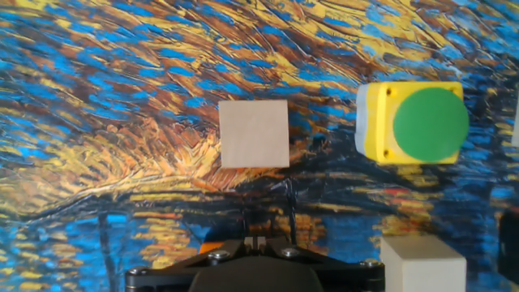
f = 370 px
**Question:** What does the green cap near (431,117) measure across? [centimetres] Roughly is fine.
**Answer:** 6 centimetres

